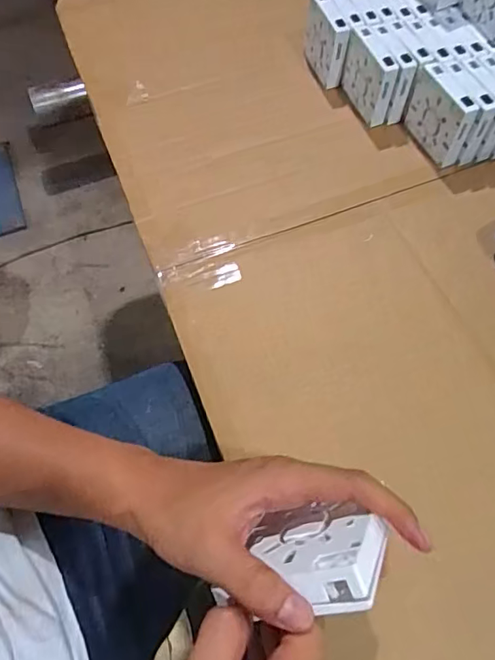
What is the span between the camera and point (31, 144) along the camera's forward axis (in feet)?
5.38

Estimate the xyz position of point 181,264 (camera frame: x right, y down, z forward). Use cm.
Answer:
(-7.2, -7.1, 55.6)

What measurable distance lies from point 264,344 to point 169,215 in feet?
0.64

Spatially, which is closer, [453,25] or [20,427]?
[20,427]

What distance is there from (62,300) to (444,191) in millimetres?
1083

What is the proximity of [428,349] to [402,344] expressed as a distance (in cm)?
2.4

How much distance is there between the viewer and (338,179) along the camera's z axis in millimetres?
617

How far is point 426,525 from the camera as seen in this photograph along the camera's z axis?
0.44 meters

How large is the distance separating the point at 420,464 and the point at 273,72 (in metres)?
0.55

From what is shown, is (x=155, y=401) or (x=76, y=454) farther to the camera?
(x=155, y=401)

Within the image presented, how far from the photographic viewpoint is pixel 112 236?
1480mm

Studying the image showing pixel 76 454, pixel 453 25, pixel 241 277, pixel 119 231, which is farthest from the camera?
pixel 119 231

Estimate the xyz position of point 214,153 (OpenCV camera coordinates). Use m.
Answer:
(-0.042, -0.221, 0.630)

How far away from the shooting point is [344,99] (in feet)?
2.23

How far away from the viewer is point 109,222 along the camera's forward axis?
1.50 metres

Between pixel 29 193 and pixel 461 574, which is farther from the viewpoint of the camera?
pixel 29 193

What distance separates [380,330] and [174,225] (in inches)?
10.01

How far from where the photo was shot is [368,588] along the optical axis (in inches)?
10.28

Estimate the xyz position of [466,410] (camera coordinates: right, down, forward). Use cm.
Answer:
(19.4, 7.0, 46.9)

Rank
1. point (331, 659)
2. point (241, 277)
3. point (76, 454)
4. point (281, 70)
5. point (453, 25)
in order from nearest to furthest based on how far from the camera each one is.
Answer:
point (76, 454)
point (331, 659)
point (241, 277)
point (453, 25)
point (281, 70)

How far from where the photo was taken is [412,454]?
0.46 meters

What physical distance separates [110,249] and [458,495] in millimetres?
1220

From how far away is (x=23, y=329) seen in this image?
4.482ft
